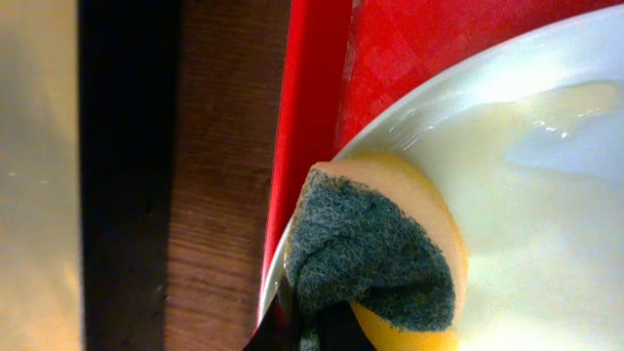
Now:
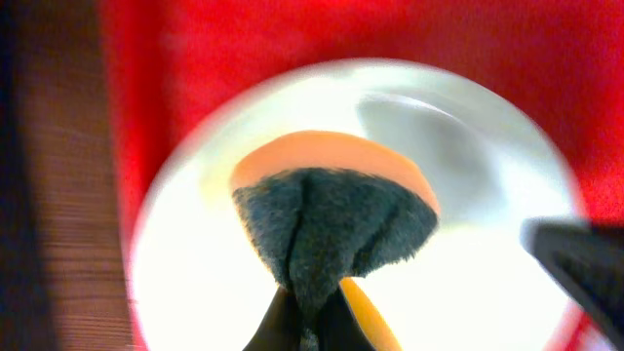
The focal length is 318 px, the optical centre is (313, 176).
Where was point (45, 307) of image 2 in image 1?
[158, 312]
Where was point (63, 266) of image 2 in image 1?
[183, 269]
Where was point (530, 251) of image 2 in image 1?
out of view
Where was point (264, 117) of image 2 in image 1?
[469, 108]
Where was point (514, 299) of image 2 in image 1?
out of view
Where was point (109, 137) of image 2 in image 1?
[259, 122]
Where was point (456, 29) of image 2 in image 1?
out of view
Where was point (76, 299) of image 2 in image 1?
[188, 311]
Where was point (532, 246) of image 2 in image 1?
out of view
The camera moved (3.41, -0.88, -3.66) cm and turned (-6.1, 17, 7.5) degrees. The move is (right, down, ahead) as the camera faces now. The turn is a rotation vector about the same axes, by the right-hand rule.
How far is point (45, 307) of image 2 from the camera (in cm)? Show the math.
Match in image 1: (158, 312)
Lens distortion: small
Without the rotation = (158, 312) rotated by (6.1, -17, -7.5) degrees = (51, 325)
Disparity in y = 325 - 307 = 18 px
Pixels from centre = 325 - 176 = 149 px
Depth = (focal length · move down - pixels from centre · move ahead) / disparity = (318 · (-0.88) - 149 · (-3.66)) / 18 = (-279.84 - (-545.34)) / 18 = 265.5 / 18 = 14.8 cm
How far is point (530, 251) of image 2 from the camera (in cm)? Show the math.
Match in image 1: out of view, so can't triangulate
Depth ≈ 14.7 cm
